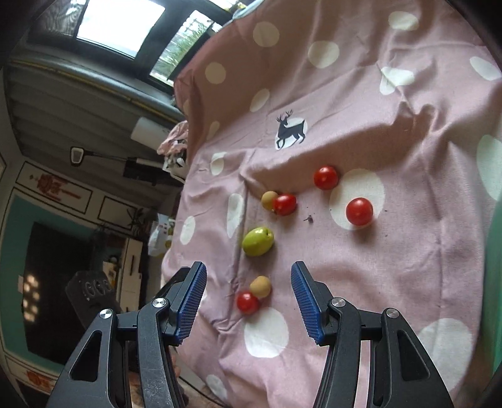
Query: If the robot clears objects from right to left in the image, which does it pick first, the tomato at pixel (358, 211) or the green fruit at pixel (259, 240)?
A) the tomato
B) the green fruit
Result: A
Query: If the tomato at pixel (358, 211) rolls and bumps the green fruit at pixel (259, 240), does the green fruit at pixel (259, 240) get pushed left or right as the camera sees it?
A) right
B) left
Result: B
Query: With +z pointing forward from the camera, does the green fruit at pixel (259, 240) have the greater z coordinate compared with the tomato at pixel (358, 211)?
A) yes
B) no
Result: A
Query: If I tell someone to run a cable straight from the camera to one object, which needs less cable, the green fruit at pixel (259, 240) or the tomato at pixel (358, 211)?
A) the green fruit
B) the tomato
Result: B
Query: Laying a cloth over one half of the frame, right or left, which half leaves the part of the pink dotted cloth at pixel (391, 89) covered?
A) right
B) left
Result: A
